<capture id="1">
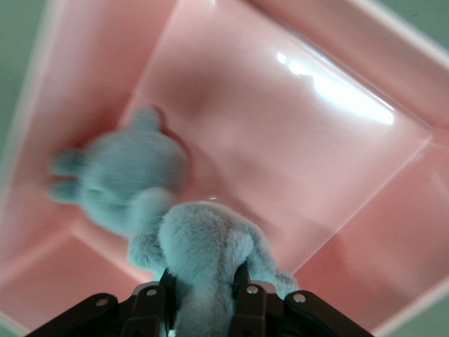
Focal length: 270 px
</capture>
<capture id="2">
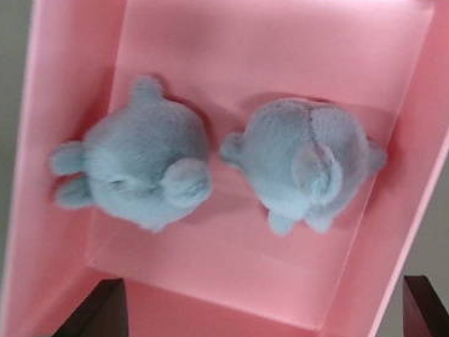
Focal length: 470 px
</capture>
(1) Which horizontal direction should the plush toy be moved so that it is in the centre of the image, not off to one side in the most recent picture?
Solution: Right
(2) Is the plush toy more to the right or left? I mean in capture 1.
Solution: Left
